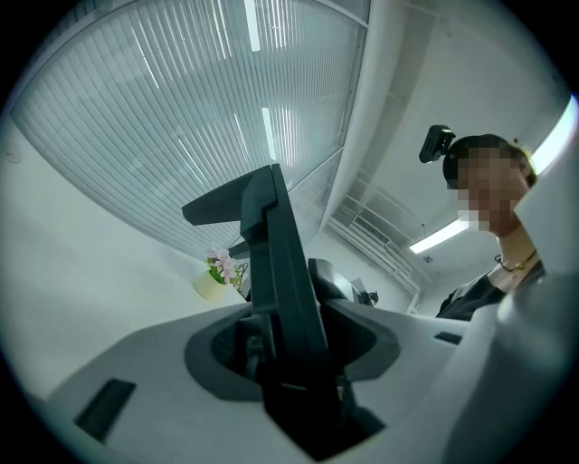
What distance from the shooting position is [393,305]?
8.419ft

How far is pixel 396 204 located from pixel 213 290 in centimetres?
281.2

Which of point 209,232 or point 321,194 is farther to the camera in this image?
point 321,194

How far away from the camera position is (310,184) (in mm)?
1191

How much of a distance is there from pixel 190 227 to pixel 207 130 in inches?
15.87

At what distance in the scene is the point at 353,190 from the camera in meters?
2.735

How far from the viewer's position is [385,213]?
2430 mm

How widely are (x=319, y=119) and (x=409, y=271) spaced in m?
3.319

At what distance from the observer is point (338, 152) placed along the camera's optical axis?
120.1cm

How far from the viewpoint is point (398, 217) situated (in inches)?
88.43

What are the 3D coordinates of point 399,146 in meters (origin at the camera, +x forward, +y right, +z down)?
(1.394, 1.525, -1.194)

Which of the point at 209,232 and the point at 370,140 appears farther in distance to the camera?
the point at 370,140

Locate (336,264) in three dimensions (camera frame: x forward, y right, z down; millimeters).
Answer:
(2985, 1079, 714)

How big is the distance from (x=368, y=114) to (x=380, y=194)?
1.475 meters

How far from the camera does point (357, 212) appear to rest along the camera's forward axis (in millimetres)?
2967

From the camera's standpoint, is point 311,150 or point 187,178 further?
point 311,150

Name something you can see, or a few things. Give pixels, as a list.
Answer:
- telephone [280, 273]

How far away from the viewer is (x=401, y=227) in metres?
2.353
